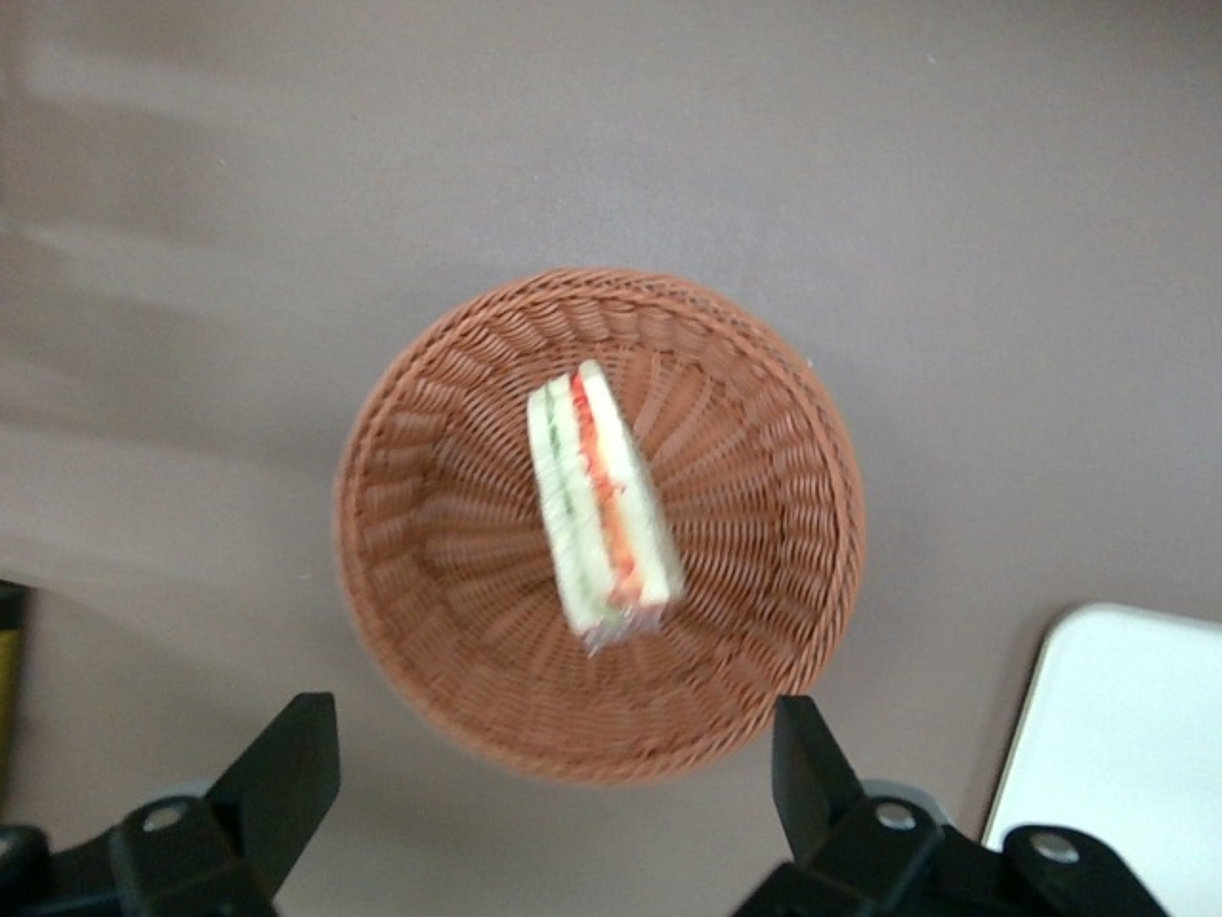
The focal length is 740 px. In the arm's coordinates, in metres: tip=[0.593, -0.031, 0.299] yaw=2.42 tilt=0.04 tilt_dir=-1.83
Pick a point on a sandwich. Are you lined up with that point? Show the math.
Sandwich: at (602, 503)
Going straight down, the gripper lands at: (596, 529)
Gap right in the image ≈ 0.003 m
Gap up in the image ≈ 0.010 m
Image right, in the arm's axes = (cos(yaw), sin(yaw)) = (cos(2.42), sin(2.42)) = (-0.751, 0.661)
Image up, in the arm's axes = (-sin(yaw), cos(yaw)) = (-0.661, -0.751)
Move = gap right × image right + gap up × image up = 0.003 × (-0.751, 0.661) + 0.010 × (-0.661, -0.751) = (-0.009, -0.006) m
New position = tip + move = (0.593, -0.031) + (-0.009, -0.006) = (0.584, -0.037) m
Length of the move = √((-0.009)² + (-0.006)²) = 0.011 m
Lined up (within 0.02 m)? 0.011 < 0.02, so yes
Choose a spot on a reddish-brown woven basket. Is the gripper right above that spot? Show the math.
Reddish-brown woven basket: at (401, 631)
Going straight down, the gripper lands at: (596, 529)
Gap right in the image ≈ -0.117 m
Gap up in the image ≈ -0.075 m
Image right, in the arm's axes = (cos(yaw), sin(yaw)) = (cos(2.42), sin(2.42)) = (-0.751, 0.661)
Image up, in the arm's axes = (-sin(yaw), cos(yaw)) = (-0.661, -0.751)
Move = gap right × image right + gap up × image up = -0.117 × (-0.751, 0.661) + (-0.075) × (-0.661, -0.751) = (0.137, -0.021) m
New position = tip + move = (0.593, -0.031) + (0.137, -0.021) = (0.730, -0.052) m
Length of the move = √(0.137² + (-0.021)²) = 0.139 m
Lined up (within 0.02 m)? 0.139 ≥ 0.02, so no
